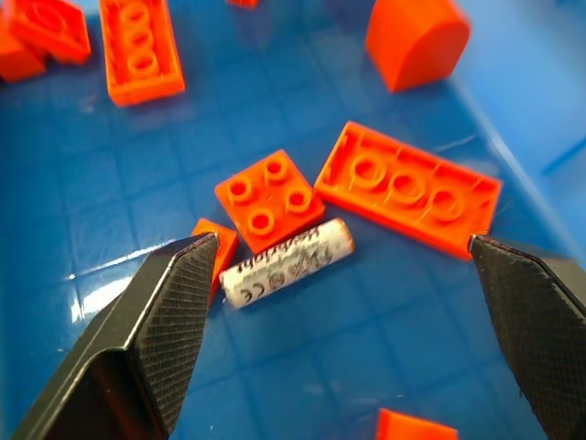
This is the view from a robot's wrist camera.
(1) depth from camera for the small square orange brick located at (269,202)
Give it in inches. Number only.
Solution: 5.4
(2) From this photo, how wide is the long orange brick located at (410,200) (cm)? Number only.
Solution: 3.2
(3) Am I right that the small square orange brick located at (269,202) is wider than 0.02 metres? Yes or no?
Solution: yes
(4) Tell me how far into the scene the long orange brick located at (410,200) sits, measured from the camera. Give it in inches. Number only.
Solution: 5.2
